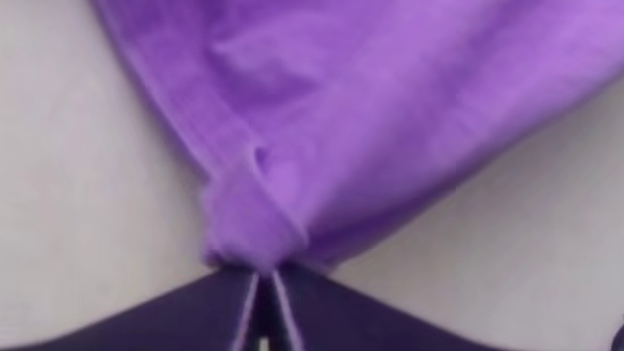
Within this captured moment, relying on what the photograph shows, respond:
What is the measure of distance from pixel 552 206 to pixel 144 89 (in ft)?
0.804

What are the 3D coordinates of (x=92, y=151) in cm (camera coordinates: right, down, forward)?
(-6.9, -0.7, 16.8)

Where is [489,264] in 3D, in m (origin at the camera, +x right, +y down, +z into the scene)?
(0.093, 0.048, 0.282)

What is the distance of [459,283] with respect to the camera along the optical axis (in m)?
0.271

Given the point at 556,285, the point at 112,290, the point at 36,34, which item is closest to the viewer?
the point at 36,34

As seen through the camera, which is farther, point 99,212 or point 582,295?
point 582,295

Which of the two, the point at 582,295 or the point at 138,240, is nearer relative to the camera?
the point at 138,240

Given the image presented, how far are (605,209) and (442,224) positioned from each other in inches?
6.81

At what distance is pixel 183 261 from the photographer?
190 mm

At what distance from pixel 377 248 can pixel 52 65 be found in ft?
0.490

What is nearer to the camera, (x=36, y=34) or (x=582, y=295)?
(x=36, y=34)

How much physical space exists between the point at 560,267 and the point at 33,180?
0.301m

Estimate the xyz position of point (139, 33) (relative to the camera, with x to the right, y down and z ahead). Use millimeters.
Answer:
(-56, -46, 171)

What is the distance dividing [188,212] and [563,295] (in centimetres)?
26.2

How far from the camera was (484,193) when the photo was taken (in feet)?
0.892

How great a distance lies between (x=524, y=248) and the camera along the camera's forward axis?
30.0 centimetres

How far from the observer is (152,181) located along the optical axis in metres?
0.180

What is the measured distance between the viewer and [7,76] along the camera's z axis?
0.492 feet

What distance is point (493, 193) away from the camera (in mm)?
277

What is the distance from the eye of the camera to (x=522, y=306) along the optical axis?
1.009ft

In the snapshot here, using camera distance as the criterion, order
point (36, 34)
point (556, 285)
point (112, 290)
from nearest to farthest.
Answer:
point (36, 34)
point (112, 290)
point (556, 285)

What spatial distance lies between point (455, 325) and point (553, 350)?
117 millimetres

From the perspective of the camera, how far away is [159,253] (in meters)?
0.184
